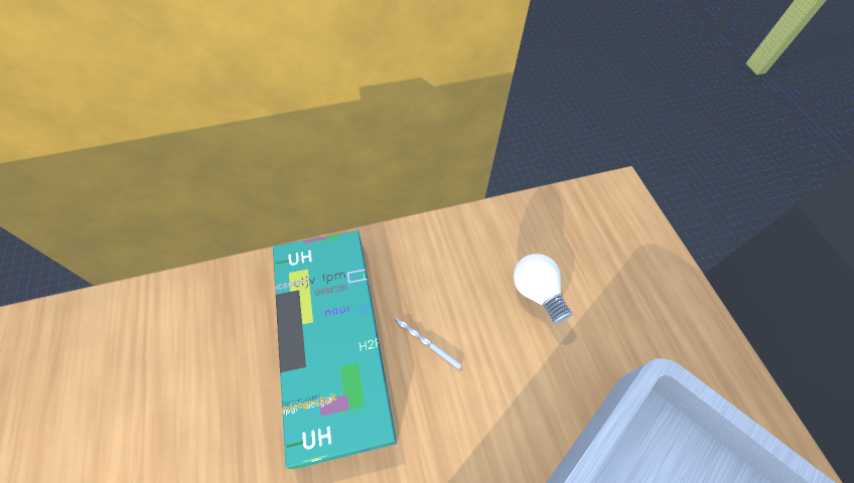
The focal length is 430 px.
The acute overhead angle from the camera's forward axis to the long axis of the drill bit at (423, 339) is 55 deg.
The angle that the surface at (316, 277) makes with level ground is 0 deg.
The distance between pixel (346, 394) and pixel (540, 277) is 13.4 centimeters.
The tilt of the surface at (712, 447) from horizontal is 0 deg.
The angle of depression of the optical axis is 60 deg.
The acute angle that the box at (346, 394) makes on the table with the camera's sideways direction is 77 deg.
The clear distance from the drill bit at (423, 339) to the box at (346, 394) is 1.2 centimeters.
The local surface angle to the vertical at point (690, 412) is 1 deg.
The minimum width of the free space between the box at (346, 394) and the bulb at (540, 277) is 9.3 centimeters.
